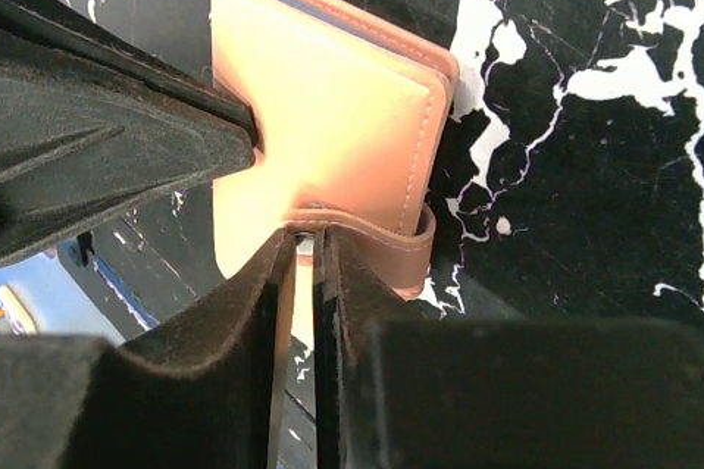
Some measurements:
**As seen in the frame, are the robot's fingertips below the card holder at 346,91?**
Yes.

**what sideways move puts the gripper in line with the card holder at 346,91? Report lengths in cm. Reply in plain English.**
The arm's lateral step to align the jaws with the card holder at 346,91 is 1.1 cm right.

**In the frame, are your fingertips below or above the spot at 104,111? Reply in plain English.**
In the frame, the fingertips are below the spot at 104,111.

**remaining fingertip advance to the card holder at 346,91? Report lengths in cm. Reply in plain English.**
Ignoring sideways offset, the card holder at 346,91 is ahead of the fingertips along the approach axis by 1.5 cm.

